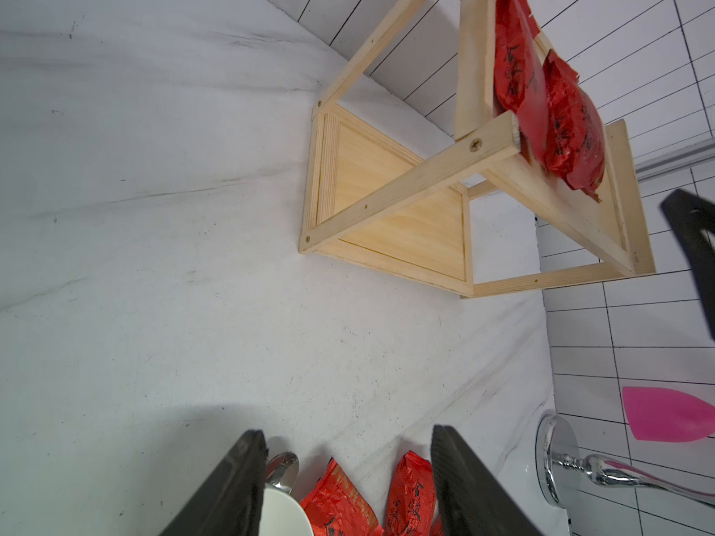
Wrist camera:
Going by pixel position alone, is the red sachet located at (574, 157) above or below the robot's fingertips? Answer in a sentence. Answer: The red sachet located at (574, 157) appears above the robot's fingertips in the 2D image.
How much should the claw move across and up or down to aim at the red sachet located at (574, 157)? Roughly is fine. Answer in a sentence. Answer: The horizontal and vertical correction to target the red sachet located at (574, 157) is 154 millimeters right and 60 millimeters up.
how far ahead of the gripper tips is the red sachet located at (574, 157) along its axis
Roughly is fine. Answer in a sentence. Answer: Measured along the approach axis, the fingertips are short of the red sachet located at (574, 157) by 146 millimeters.
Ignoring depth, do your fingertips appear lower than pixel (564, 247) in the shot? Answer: Yes.
